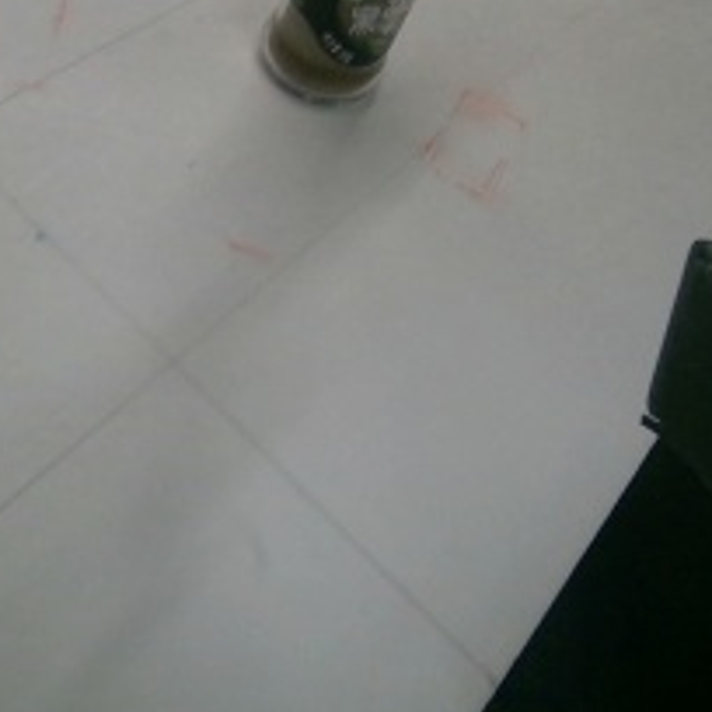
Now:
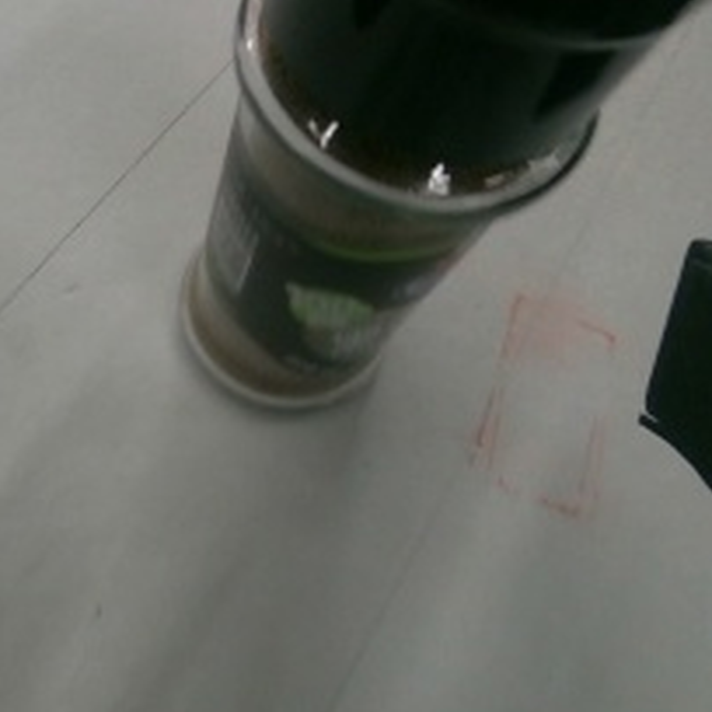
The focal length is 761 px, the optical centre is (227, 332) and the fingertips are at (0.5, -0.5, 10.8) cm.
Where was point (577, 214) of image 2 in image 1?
[516, 60]
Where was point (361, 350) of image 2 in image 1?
[366, 33]
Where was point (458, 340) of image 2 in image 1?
[426, 99]
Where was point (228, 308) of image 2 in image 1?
[297, 1]
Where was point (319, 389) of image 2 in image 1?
[340, 85]
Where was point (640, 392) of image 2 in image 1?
[535, 155]
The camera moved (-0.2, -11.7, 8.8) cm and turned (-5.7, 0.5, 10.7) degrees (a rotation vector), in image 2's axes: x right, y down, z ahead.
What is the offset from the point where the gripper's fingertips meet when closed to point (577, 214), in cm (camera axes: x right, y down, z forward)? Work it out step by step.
Match in image 1: (516, 60)
Lens distortion: small
Without the rotation = (516, 60) rotated by (5.7, -0.5, -10.7) degrees = (456, -79)
Disparity in y = -79 - 214 = -293 px
Pixels from centre = -79 - 332 = -411 px
Depth = (focal length × move down - pixels from centre × move ahead) / disparity = (761 × (-11.7) - (-411) × 8.8) / (-293) = (-8903.7 - (-3616.8)) / (-293) = -5286.9 / (-293) = 18.0 cm
Right of the camera = (x - centre x) × depth / focal length = (577 - 227) × 18.0 / 761 = 8.3 cm
Down from the camera = (y - centre y) × depth / focal length = (214 - 332) × 18.0 / 761 = -2.8 cm
From the fingertips = (right, down, depth) - fingertips = (8.3, -2.8, 18.0) - (0.5, -0.5, 10.8) = (7.8, -2.3, 7.2) cm
Would the fingertips close on that exact spot? no
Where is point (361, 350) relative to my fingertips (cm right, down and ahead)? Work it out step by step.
Match in image 1: (366, 33)
Lens distortion: small
Without the rotation = (366, 33) rotated by (5.7, -0.5, -10.7) degrees = (298, -79)
Disparity in y = -79 - 350 = -429 px
Pixels from centre = -79 - 332 = -411 px
Depth = (focal length × move down - pixels from centre × move ahead) / disparity = (761 × (-11.7) - (-411) × 8.8) / (-429) = (-8903.7 - (-3616.8)) / (-429) = -5286.9 / (-429) = 12.3 cm
Right of the camera = (x - centre x) × depth / focal length = (361 - 227) × 12.3 / 761 = 2.2 cm
Down from the camera = (y - centre y) × depth / focal length = (350 - 332) × 12.3 / 761 = 0.3 cm
From the fingertips = (right, down, depth) - fingertips = (2.2, 0.3, 12.3) - (0.5, -0.5, 10.8) = (1.7, 0.8, 1.5) cm
Would the fingertips close on that exact spot? maybe
